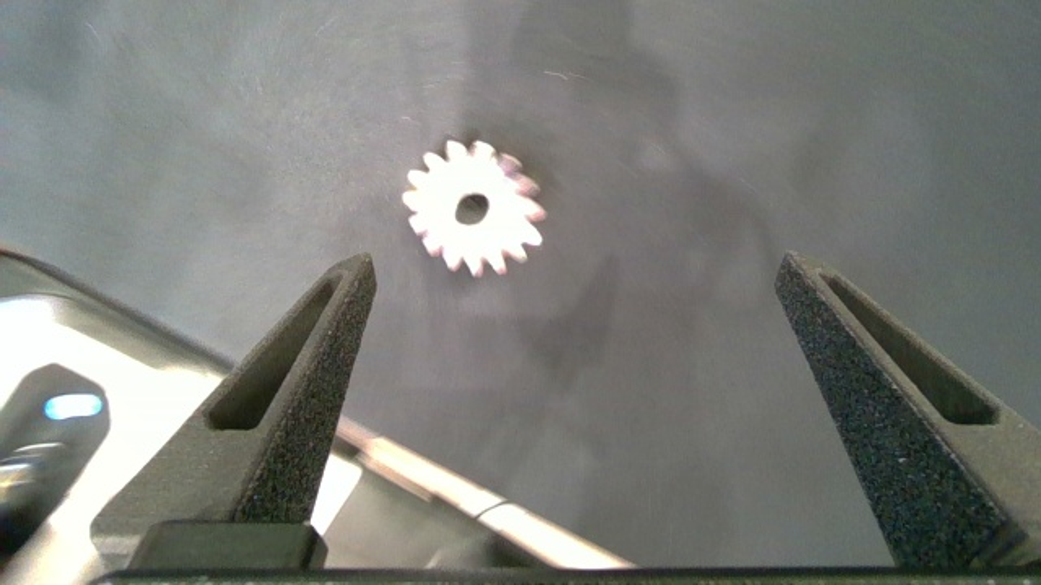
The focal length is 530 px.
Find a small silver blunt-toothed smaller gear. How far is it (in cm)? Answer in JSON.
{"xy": [479, 176], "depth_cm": 19.0}
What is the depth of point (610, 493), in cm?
30.9
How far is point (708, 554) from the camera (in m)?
0.328
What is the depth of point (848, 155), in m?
0.208
